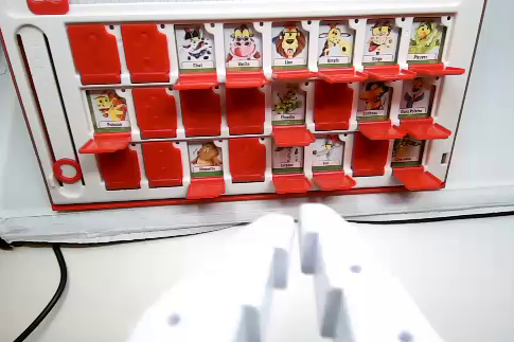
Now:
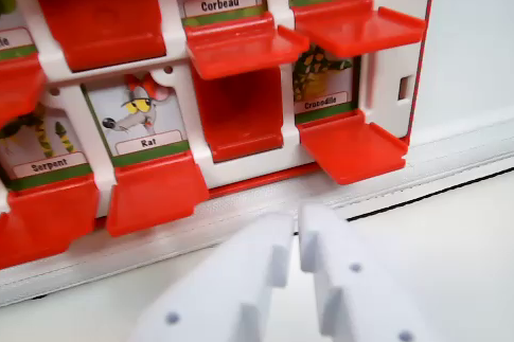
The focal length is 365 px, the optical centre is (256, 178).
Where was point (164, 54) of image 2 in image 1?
[347, 129]
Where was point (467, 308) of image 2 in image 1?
[472, 280]
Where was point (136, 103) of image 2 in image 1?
[327, 145]
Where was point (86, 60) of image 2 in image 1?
[320, 127]
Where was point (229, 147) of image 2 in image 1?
[360, 170]
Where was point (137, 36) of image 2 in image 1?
[340, 121]
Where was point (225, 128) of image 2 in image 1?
[360, 161]
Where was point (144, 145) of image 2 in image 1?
[324, 164]
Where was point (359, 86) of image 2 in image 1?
[423, 154]
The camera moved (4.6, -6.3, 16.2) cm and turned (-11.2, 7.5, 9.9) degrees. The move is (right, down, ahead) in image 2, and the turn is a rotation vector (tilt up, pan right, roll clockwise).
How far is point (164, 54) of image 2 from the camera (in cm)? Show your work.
Same point in image 1: (347, 129)
Lens distortion: small
Without the rotation = (347, 129) rotated by (11.2, -7.5, -9.9) degrees = (285, 44)
Shift in x = 285 - 164 = 121 px
Pixels from centre = 285 - 256 = 29 px
Depth = (focal length · move right - pixels from centre · move ahead) / shift = (365 · 4.6 - 29 · 16.2) / 121 = (1679 - 469.8) / 121 = 1209.2 / 121 = 10.0 cm
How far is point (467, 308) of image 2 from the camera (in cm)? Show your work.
Same point in image 1: (472, 280)
Lens distortion: small
Without the rotation = (472, 280) rotated by (11.2, -7.5, -9.9) degrees = (415, 171)
Shift in y = 171 - 308 = -137 px
Pixels from centre = 171 - 178 = -7 px
Depth = (focal length · move down - pixels from centre · move ahead) / shift = (365 · (-6.3) - (-7) · 16.2) / (-137) = (-2299.5 - (-113.4)) / (-137) = -2186.1 / (-137) = 16.0 cm
